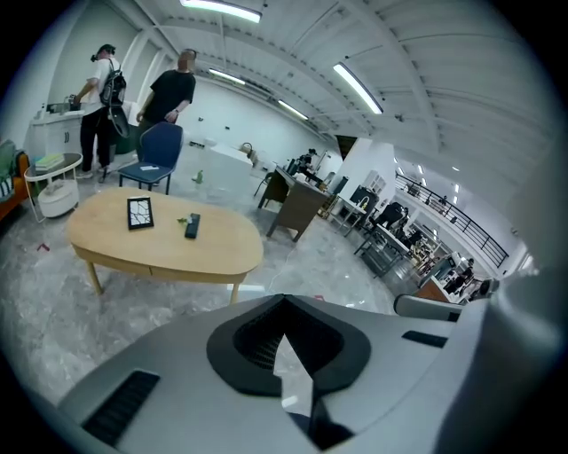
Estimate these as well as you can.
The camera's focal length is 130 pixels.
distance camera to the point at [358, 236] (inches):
114.6
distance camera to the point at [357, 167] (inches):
121.6
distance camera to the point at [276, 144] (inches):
194.6
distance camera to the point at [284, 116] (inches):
172.0
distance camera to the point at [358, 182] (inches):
126.5
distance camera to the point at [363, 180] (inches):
126.9
